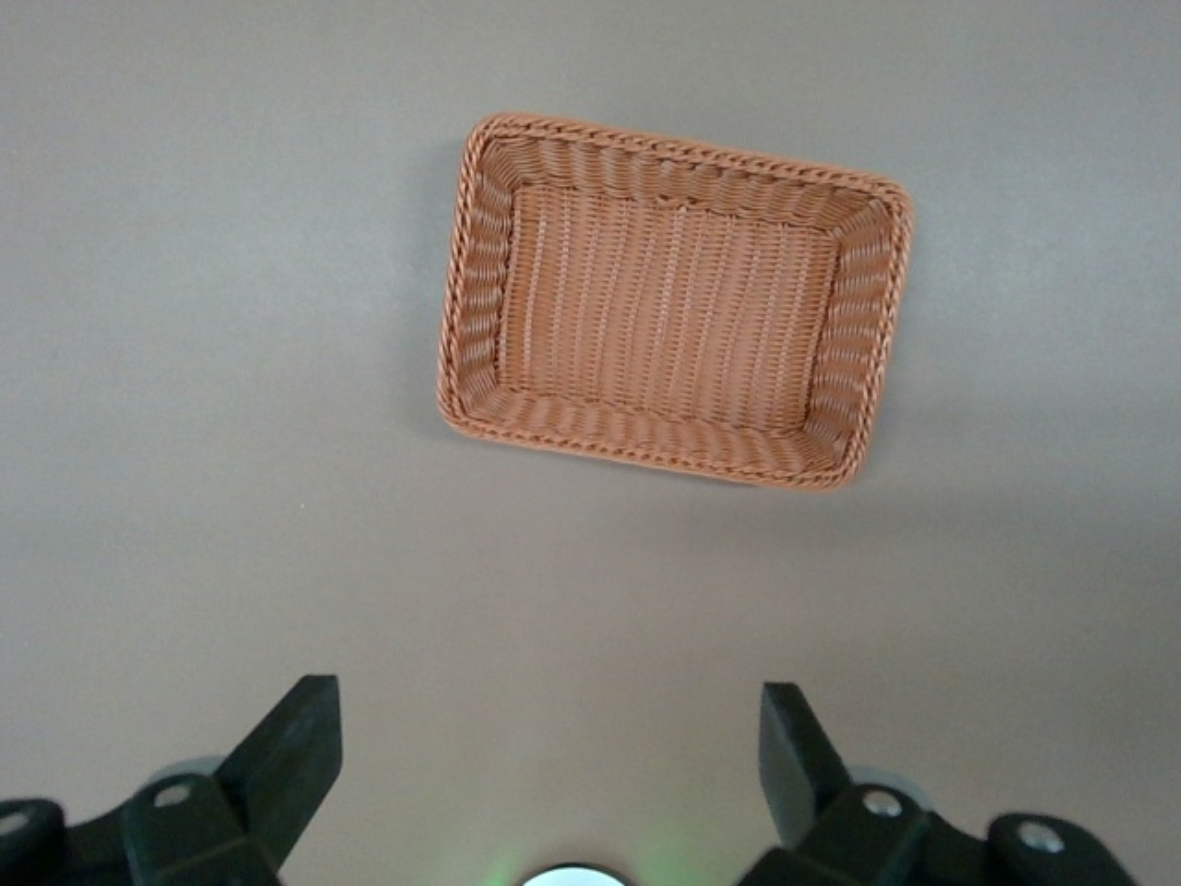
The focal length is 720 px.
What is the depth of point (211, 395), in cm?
55.9
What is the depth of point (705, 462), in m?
0.515
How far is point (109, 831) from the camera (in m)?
0.105
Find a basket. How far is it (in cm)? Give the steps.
Location: (670, 303)
Endpoints: (450, 267), (891, 340)
Apparent size = √((891 − 450)² + (340 − 267)²) = 447 px
True size ≈ 30.7 cm
Distance = focal length × true size ÷ apparent size = 720 × 30.7 ÷ 447 = 49.4 cm
